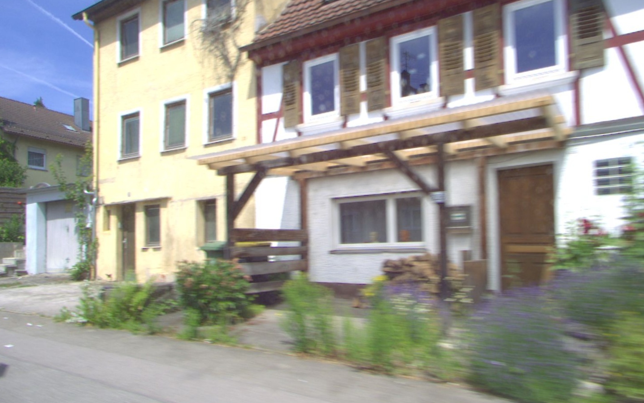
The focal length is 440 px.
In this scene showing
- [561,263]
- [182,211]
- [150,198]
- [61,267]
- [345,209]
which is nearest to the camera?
[561,263]

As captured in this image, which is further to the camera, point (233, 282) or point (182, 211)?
point (182, 211)

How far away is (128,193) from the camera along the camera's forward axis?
458 inches

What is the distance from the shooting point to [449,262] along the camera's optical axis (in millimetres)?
4848

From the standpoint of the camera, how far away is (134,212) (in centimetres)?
1164

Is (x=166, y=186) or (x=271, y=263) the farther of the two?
(x=166, y=186)

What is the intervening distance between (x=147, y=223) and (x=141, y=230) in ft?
0.83

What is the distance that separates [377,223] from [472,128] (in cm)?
369

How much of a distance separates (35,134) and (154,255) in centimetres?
2310

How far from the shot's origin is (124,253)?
11.7 meters

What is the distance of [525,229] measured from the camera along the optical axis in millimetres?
6425

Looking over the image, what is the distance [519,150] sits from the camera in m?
6.24

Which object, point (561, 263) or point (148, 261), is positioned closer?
point (561, 263)

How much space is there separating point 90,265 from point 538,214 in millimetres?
11038

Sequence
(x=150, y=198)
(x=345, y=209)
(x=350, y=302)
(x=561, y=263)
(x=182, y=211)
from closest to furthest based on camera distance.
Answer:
(x=561, y=263) → (x=350, y=302) → (x=345, y=209) → (x=182, y=211) → (x=150, y=198)

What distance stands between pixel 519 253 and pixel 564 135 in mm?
1764

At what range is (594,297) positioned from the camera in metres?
3.25

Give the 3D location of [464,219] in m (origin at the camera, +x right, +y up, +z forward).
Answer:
(2.15, -0.26, 6.52)

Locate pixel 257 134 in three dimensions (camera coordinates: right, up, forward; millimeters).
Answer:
(-1330, 1341, 9366)

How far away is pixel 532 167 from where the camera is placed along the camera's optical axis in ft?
20.9

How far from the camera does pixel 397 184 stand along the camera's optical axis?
7462mm

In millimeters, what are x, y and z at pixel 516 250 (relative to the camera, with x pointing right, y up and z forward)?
(2928, -703, 6476)

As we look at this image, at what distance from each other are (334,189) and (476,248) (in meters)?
2.86
